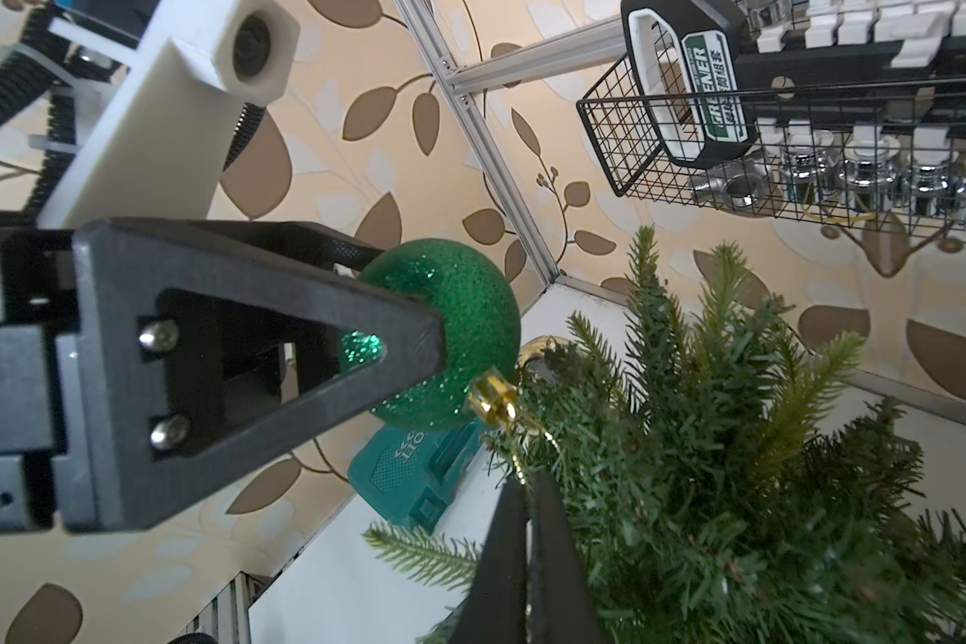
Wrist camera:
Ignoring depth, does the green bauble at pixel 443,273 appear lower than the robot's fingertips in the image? no
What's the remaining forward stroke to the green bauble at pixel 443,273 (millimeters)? 50 mm
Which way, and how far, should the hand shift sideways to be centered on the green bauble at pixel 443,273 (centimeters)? 2.2 cm left
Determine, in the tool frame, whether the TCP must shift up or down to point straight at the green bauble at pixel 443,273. up
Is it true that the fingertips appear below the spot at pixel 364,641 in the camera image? no
